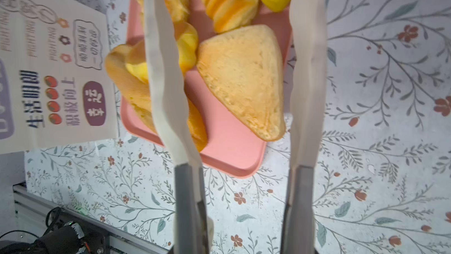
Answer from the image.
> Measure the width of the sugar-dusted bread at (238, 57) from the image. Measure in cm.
8.2 cm
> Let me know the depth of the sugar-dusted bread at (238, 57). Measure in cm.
20.4 cm
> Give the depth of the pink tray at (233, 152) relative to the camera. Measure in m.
0.267 m
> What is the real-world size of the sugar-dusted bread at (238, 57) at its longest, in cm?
11.5 cm
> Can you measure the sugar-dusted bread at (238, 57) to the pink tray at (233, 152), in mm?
122 mm
